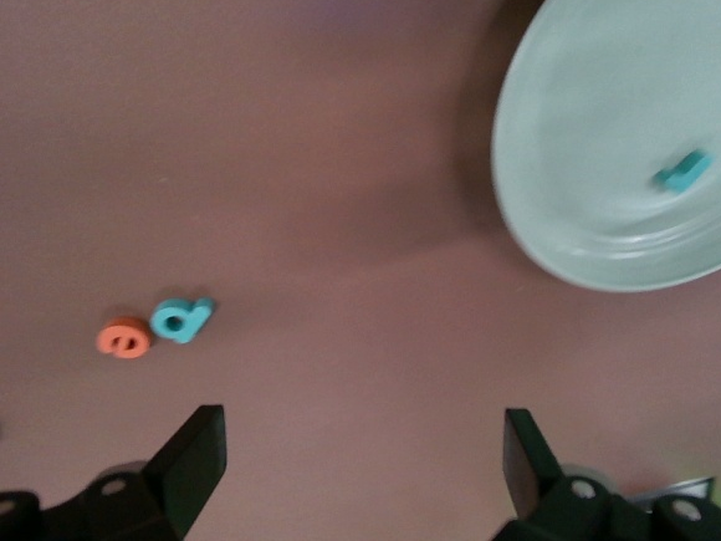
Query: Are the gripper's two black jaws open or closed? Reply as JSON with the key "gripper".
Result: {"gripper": "open"}
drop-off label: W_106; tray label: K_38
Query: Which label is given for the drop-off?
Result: The drop-off label is W_106.
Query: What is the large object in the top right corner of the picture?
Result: It is a pale plate or shallow dish.
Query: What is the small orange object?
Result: a toy letter or number
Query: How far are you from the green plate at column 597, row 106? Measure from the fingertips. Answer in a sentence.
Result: The Euclidean distance from the gripper fingertips to the green plate at column 597, row 106 is 18.2 centimeters.
